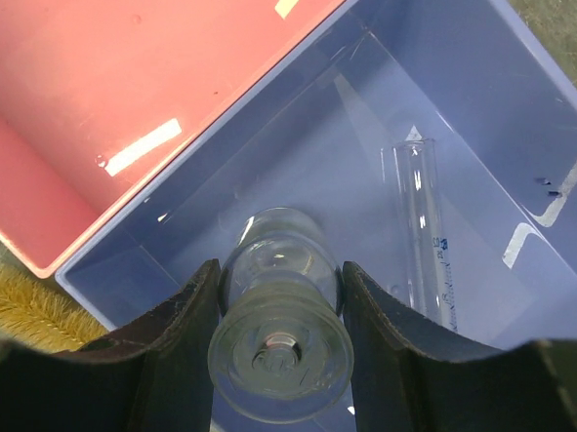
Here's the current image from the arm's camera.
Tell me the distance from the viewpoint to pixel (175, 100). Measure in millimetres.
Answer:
186
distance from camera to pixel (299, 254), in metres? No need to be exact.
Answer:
0.13
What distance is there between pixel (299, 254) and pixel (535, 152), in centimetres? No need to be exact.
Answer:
11
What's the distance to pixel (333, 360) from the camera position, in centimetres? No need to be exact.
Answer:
11
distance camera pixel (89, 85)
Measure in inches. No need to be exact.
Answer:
7
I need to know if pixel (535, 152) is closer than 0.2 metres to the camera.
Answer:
Yes
